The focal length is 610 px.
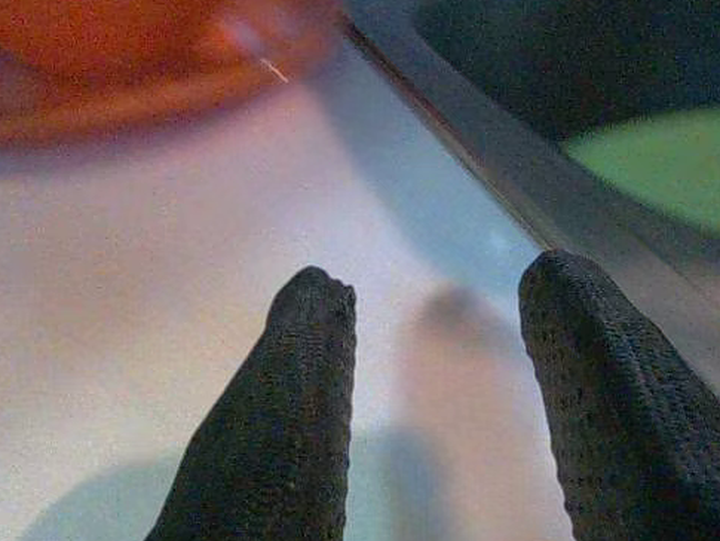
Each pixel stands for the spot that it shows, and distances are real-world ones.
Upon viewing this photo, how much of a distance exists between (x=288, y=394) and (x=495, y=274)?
0.100m

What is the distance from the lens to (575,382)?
0.077 metres

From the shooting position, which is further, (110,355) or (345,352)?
(110,355)

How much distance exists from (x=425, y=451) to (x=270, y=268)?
0.068 meters

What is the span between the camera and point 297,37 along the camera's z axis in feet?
0.919

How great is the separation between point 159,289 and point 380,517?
3.31 inches

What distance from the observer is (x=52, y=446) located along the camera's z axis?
0.127 metres

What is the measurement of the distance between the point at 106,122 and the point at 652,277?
0.190 m

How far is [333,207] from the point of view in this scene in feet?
0.613

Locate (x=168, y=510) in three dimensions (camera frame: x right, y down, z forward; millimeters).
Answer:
(-19, 24, 61)

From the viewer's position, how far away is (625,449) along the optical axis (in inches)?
2.46

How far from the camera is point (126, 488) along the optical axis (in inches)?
4.66

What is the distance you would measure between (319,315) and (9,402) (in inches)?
3.52

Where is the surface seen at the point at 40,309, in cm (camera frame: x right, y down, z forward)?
(-8.0, 1.0, 15.6)

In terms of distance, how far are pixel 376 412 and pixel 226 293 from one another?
5.3 cm

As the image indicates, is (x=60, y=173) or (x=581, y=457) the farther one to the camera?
(x=60, y=173)

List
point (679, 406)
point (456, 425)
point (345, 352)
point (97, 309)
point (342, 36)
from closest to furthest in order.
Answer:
point (679, 406), point (345, 352), point (456, 425), point (97, 309), point (342, 36)

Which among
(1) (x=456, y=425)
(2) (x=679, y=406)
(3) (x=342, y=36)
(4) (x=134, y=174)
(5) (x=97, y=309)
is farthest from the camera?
(3) (x=342, y=36)

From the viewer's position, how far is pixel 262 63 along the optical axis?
263 mm

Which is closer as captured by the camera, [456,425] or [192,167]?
[456,425]

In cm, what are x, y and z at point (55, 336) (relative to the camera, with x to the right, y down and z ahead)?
(-7.3, 1.6, 14.9)

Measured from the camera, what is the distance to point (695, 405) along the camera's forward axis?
0.203 feet

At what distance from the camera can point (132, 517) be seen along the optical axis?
0.114 metres
